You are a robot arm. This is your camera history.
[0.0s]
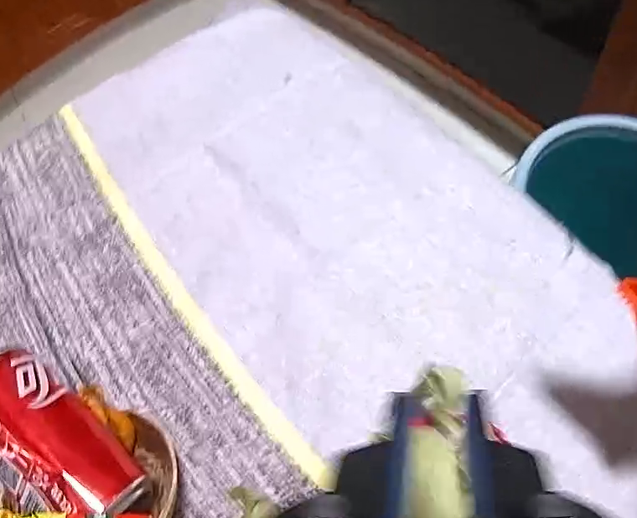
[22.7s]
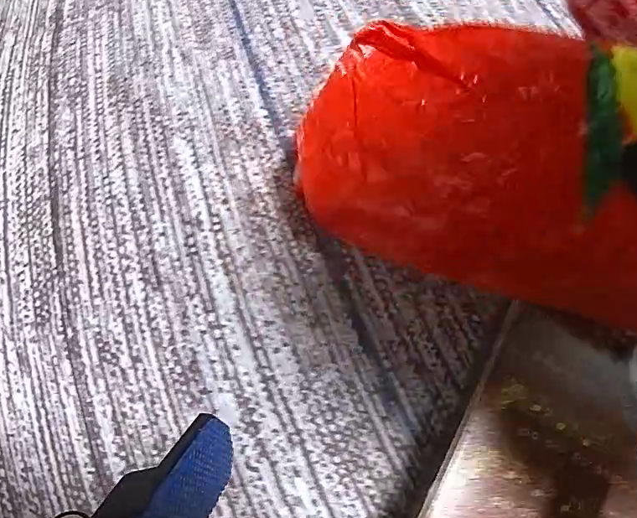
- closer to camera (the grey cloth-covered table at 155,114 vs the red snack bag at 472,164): red snack bag
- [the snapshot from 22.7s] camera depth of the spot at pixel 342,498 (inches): 4.9
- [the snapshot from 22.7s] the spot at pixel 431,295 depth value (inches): 6.1
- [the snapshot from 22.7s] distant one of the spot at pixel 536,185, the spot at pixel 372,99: spot at pixel 372,99
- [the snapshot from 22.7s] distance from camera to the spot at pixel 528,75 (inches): 5.0
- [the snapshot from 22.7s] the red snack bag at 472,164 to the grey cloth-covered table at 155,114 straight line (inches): 4.7
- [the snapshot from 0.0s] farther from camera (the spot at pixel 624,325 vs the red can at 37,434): spot at pixel 624,325
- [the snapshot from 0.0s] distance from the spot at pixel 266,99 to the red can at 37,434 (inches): 11.1
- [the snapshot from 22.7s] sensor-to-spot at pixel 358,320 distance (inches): 5.9
